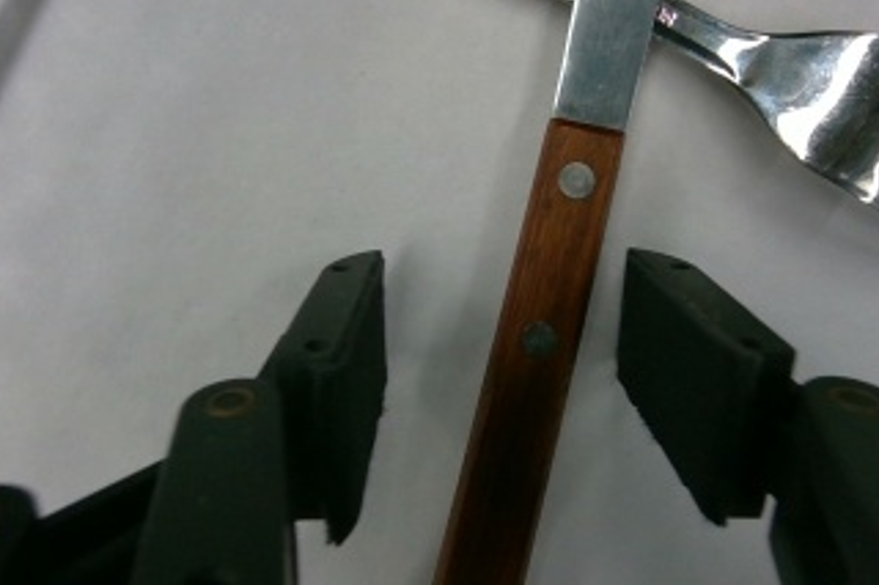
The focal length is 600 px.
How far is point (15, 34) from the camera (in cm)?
11.6
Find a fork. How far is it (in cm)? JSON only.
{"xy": [841, 86], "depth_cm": 9.3}
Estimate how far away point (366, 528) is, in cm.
11.7
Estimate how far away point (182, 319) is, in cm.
11.7
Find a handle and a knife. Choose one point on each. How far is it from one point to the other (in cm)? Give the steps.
Handle: at (556, 262), depth ≈ 9.2 cm
Knife: at (490, 534), depth ≈ 9.3 cm
Difference in the image plane ≈ 4.4 cm
Depth difference = 9.3 - 9.2 = 0.1 cm
Total distance = √(difference in the image plane² + depth difference²) = √(4.4² + 0.1²) = 4.4 cm
